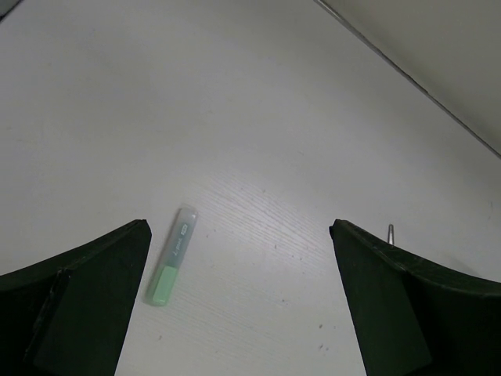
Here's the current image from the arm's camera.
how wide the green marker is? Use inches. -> Looks like 1.0 in.
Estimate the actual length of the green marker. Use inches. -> Around 4.8 in, longest side.
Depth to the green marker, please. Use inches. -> Estimated at 14.2 in.
